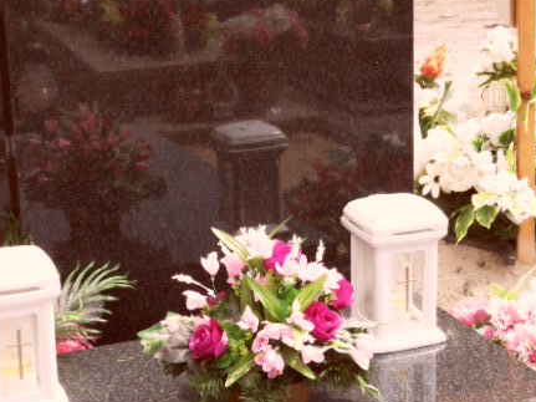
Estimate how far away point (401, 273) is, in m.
2.107
